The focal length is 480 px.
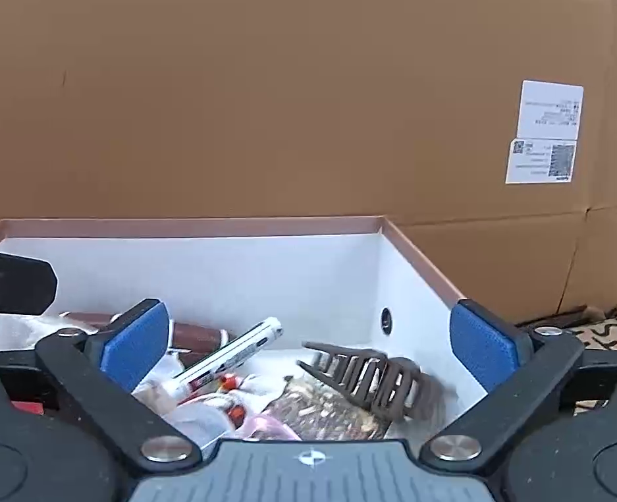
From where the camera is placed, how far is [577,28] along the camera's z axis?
1.162 ft

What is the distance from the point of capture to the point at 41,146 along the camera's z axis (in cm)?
31.0

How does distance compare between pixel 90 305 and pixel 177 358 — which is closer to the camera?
pixel 177 358

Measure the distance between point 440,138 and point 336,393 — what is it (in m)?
0.209

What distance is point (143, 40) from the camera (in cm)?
29.6

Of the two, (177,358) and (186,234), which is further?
(186,234)

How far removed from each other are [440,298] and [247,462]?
0.238 metres

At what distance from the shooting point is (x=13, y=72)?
284mm

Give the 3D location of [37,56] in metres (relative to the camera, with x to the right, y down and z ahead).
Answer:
(-0.189, -0.128, 0.284)

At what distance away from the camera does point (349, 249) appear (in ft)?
1.244

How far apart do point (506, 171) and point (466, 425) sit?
1.218 ft

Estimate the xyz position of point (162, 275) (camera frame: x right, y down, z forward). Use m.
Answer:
(-0.109, 0.020, 0.358)

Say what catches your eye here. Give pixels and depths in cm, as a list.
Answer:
- tall brown corrugated cardboard sheet (233,57): 31.3 cm

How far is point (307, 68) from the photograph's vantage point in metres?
0.326

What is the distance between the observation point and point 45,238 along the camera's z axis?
0.330 meters

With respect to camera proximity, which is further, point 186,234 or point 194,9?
point 186,234

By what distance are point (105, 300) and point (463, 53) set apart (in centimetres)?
33.5

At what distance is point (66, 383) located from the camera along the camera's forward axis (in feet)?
0.233
